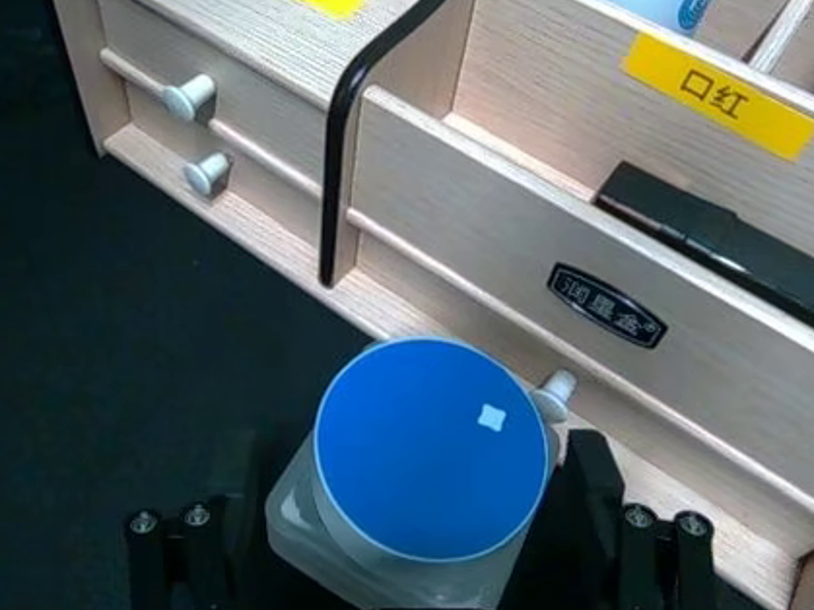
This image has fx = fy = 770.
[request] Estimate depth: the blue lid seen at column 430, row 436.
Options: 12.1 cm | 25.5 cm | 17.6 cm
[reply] 17.6 cm
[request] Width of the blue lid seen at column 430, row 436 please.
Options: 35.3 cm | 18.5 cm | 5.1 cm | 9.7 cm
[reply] 5.1 cm
